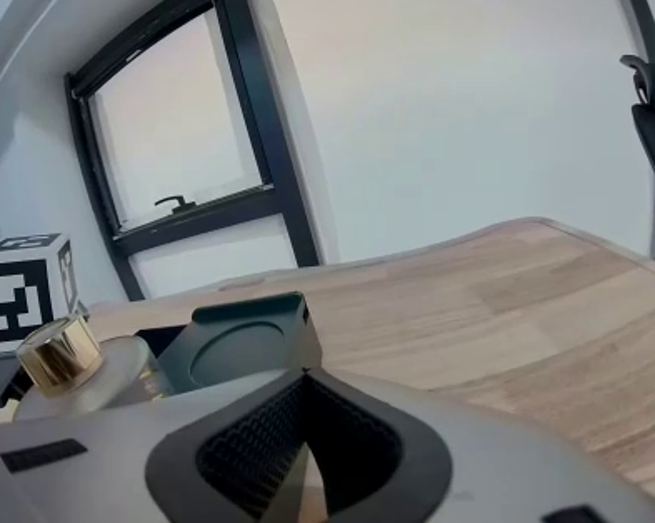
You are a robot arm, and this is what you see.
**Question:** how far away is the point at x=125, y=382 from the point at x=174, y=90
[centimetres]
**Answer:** It comes to 102.1 centimetres.

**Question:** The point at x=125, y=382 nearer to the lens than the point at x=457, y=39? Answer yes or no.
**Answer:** Yes

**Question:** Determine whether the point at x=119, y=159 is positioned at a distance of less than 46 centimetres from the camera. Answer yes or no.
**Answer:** No

